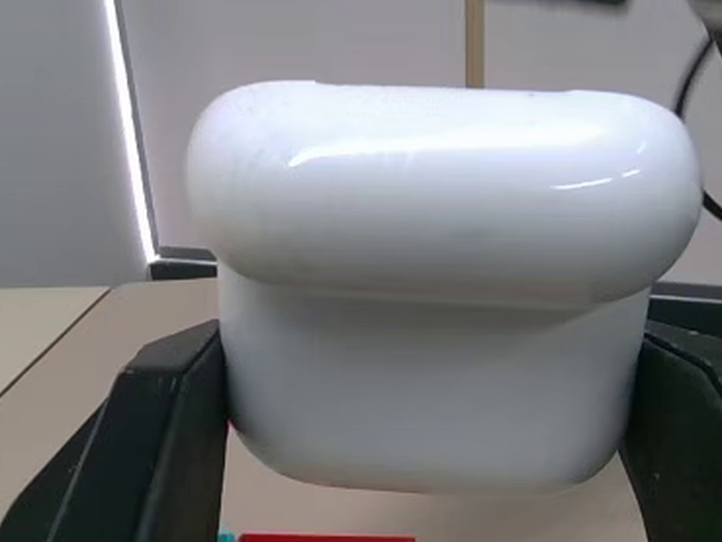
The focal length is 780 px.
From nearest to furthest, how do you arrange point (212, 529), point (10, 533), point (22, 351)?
point (10, 533)
point (212, 529)
point (22, 351)

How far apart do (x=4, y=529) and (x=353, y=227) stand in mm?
40

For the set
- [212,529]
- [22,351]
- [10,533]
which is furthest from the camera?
[22,351]

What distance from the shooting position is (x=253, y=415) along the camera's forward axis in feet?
0.303

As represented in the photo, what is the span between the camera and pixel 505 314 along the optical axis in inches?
3.29

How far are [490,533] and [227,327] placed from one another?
11.43 inches

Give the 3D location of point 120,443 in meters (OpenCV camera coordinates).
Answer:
(-0.022, 0.016, 0.070)

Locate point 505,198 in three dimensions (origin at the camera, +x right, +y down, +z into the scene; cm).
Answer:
(1.3, -0.7, 7.2)

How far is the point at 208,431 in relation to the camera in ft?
0.289

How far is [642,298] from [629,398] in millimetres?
14

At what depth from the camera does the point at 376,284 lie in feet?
0.254

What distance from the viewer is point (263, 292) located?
0.085 m

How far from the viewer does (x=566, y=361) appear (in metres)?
0.085

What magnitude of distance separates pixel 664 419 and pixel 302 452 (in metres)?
0.042

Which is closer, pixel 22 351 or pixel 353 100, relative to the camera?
pixel 353 100

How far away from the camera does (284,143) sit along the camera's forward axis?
2.93 inches

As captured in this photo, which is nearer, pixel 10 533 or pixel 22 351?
pixel 10 533

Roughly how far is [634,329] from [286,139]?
0.044 metres

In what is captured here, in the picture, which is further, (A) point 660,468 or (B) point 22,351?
(B) point 22,351

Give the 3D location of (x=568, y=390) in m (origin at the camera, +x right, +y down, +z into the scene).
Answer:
(0.023, 0.013, 0.086)

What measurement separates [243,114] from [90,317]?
24.86 inches

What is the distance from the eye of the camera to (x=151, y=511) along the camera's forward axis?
0.063 metres

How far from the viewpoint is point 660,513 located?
86mm
